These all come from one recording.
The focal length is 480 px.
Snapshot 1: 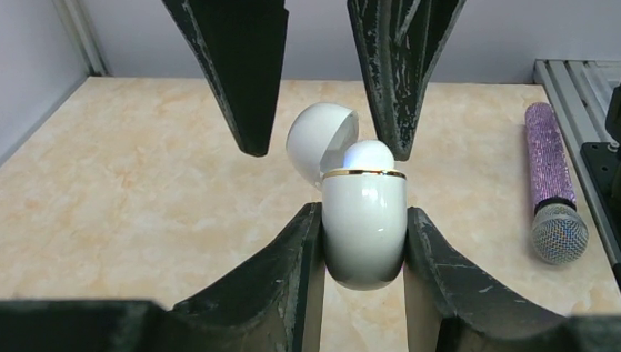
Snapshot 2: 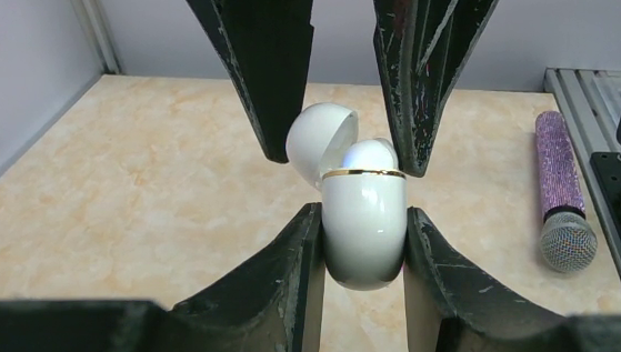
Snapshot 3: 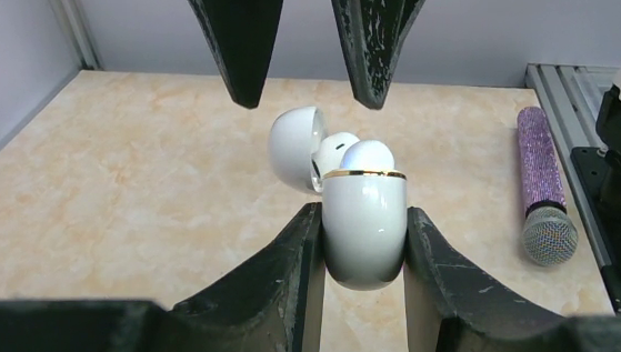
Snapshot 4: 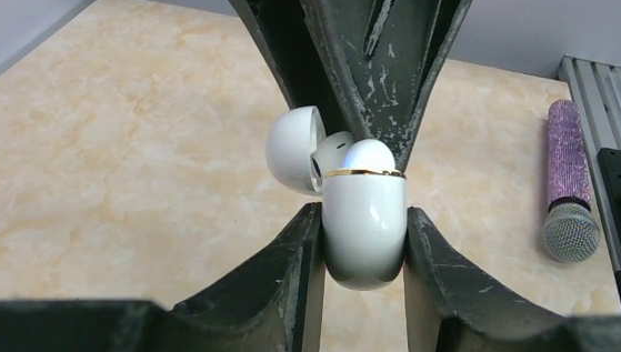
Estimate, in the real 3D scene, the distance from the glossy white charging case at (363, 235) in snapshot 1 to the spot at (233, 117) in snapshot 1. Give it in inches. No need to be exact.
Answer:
3 inches.
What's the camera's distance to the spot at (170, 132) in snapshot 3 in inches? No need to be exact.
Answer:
26 inches.
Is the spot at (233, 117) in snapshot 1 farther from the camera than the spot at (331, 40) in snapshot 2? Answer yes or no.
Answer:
No.
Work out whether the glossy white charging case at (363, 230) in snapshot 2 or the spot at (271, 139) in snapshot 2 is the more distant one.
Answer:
The spot at (271, 139) in snapshot 2.
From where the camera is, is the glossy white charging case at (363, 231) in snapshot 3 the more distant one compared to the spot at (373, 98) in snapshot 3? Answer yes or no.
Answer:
No.
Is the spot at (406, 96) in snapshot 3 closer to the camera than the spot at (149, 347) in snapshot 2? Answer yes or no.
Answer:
No.
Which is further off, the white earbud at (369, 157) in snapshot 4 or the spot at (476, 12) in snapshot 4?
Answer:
The spot at (476, 12) in snapshot 4.
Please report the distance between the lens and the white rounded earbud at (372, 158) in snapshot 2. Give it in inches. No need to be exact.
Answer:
5 inches.
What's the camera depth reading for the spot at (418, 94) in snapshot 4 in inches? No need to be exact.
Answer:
6 inches.
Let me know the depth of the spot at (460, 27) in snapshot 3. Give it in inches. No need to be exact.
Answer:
28 inches.
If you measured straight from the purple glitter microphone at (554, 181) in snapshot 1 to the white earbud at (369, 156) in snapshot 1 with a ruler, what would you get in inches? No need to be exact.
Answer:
16 inches.
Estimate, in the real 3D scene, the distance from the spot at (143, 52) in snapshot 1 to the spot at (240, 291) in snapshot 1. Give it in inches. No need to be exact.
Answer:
32 inches.
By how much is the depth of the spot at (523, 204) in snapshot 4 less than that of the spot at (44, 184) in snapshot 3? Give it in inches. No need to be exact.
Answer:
4 inches.
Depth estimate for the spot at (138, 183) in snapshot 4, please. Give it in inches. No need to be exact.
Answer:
19 inches.
